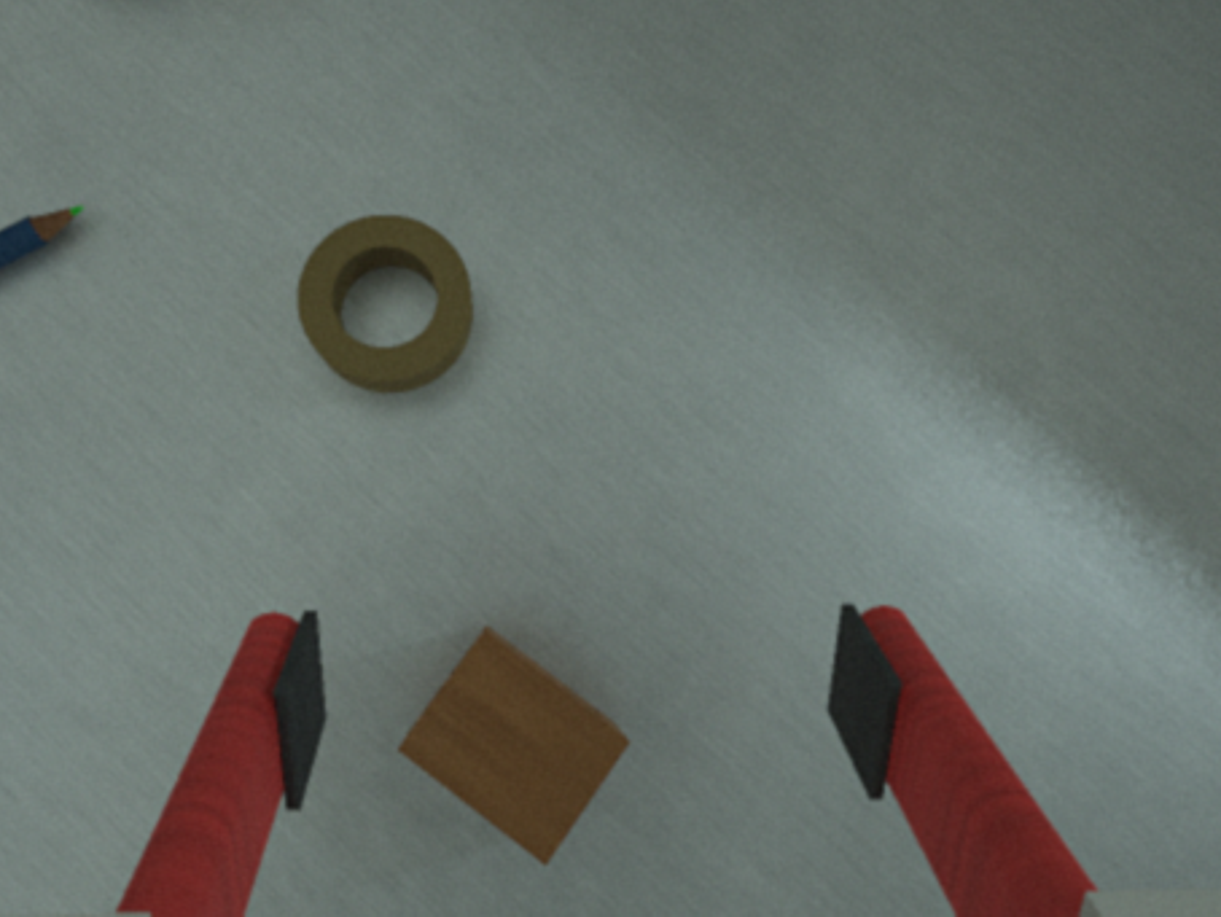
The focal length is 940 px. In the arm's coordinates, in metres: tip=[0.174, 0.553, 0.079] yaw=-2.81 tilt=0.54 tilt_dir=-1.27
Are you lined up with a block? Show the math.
Block: at (515, 743)
Going straight down, the gripper lands at: (539, 621)
Offset right in the picture: about -0.008 m
Offset up in the picture: about -0.030 m
Picture right, in the arm's axes = (cos(yaw), sin(yaw)) = (cos(-2.81), sin(-2.81)) = (-0.946, -0.326)
Picture up, in the arm's axes = (-sin(yaw), cos(yaw)) = (0.326, -0.946)
Move = offset right * picture right + offset up * picture up = -0.008 * (-0.946, -0.326) + (-0.030) * (0.326, -0.946) = (-0.002, 0.031) m
New position = tip + move = (0.174, 0.553) + (-0.002, 0.031) = (0.172, 0.584) m
Distance to move = sqrt((-0.002)^2 + 0.031^2) = 0.031 m
Lined up (within 0.02 m)? 0.031 >= 0.02, so no
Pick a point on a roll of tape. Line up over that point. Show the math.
Roll of tape: at (361, 259)
Going straight down, the gripper lands at: (539, 621)
Offset right in the picture: about -0.056 m
Offset up in the picture: about 0.111 m
Picture right, in the arm's axes = (cos(yaw), sin(yaw)) = (cos(-2.81), sin(-2.81)) = (-0.946, -0.326)
Picture up, in the arm's axes = (-sin(yaw), cos(yaw)) = (0.326, -0.946)
Move = offset right * picture right + offset up * picture up = -0.056 * (-0.946, -0.326) + 0.111 * (0.326, -0.946) = (0.089, -0.087) m
New position = tip + move = (0.174, 0.553) + (0.089, -0.087) = (0.263, 0.466) m
Distance to move = sqrt(0.089^2 + (-0.087)^2) = 0.124 m
Lined up before moving (within 0.02 m)? 0.124 >= 0.02, so no
